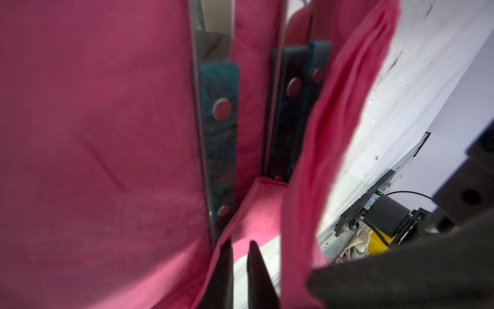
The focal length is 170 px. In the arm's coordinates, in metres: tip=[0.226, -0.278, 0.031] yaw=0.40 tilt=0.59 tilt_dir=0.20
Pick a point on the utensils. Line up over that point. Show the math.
Utensils: at (222, 128)
Spot straight below the gripper: (234, 242)
Offset right in the picture ~ -0.005 m
Offset up in the picture ~ 0.070 m
Picture right, in the arm's axes = (cos(yaw), sin(yaw)) = (cos(0.40), sin(0.40)) = (0.921, 0.389)
Picture up, in the arm's axes = (-sin(yaw), cos(yaw)) = (-0.389, 0.921)
Move = offset right * picture right + offset up * picture up = -0.005 * (0.921, 0.389) + 0.070 * (-0.389, 0.921) = (-0.032, 0.063) m
New position = tip + move = (0.226, -0.278) + (-0.032, 0.063) = (0.194, -0.215) m
Distance to move = sqrt((-0.032)**2 + 0.063**2) = 0.071 m
Lined up before moving (within 0.02 m)? 0.071 >= 0.02, so no
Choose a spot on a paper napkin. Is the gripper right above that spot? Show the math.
Paper napkin: at (93, 134)
Spot straight below the gripper: (234, 242)
Offset right in the picture ~ -0.037 m
Offset up in the picture ~ 0.073 m
Picture right, in the arm's axes = (cos(yaw), sin(yaw)) = (cos(0.40), sin(0.40)) = (0.921, 0.389)
Picture up, in the arm's axes = (-sin(yaw), cos(yaw)) = (-0.389, 0.921)
Move = offset right * picture right + offset up * picture up = -0.037 * (0.921, 0.389) + 0.073 * (-0.389, 0.921) = (-0.062, 0.053) m
New position = tip + move = (0.226, -0.278) + (-0.062, 0.053) = (0.164, -0.225) m
Distance to move = sqrt((-0.062)**2 + 0.053**2) = 0.082 m
Lined up (within 0.02 m)? 0.082 >= 0.02, so no
